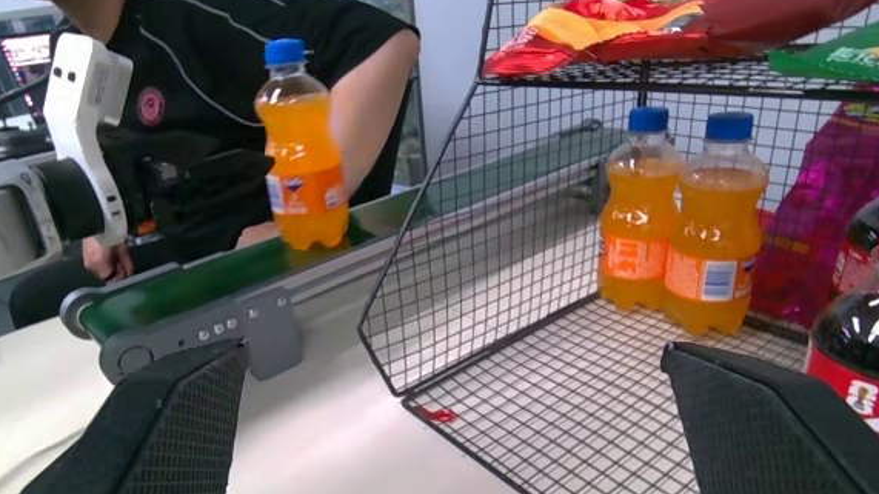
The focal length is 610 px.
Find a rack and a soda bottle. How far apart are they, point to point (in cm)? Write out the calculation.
Rack: pixel (485, 327), depth ~ 50.5 cm
Soda bottle: pixel (644, 168), depth ~ 45.4 cm
Gap across the image ~ 16.3 cm
Depth gap = 50.5 - 45.4 = 5.1 cm
Straight-line distance = sqrt(gap across the image**2 + depth gap**2) = sqrt(16.3**2 + 5.1**2) = 17.1 cm
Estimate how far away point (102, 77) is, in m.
0.343
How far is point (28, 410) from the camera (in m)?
0.465
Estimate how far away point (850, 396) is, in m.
0.261
